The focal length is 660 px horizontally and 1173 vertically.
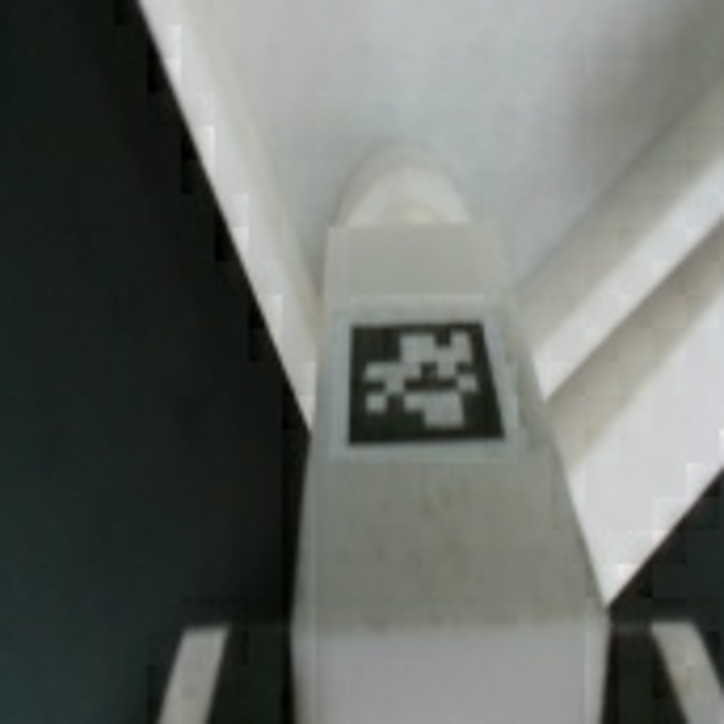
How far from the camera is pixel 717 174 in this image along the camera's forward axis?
0.452 feet

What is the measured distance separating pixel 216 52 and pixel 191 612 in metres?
0.084

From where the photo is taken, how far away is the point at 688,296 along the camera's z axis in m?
0.141

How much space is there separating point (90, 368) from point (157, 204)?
29mm

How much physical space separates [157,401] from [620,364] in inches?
4.37

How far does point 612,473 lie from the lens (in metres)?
0.146

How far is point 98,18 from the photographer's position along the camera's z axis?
154mm

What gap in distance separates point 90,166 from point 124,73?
0.015 m

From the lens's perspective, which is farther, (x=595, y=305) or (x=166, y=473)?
(x=166, y=473)

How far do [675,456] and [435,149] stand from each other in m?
0.068

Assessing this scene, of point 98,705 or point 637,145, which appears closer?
point 637,145

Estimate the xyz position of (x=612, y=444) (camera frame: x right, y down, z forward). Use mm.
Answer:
(55, 10, 145)

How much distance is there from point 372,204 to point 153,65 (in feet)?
0.179

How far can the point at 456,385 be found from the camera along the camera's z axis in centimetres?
8.4

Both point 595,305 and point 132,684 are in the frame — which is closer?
point 595,305

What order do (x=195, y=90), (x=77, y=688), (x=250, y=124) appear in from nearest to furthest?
1. (x=195, y=90)
2. (x=250, y=124)
3. (x=77, y=688)

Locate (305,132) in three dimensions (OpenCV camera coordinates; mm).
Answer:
(-14, -31, 159)

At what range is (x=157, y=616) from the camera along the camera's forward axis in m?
0.179

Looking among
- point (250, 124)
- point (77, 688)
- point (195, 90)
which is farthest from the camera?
point (77, 688)

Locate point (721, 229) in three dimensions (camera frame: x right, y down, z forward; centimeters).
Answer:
(7.7, -1.6, 13.9)

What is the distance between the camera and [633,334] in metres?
0.142

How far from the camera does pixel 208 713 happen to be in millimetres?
80

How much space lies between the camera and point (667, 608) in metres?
0.183
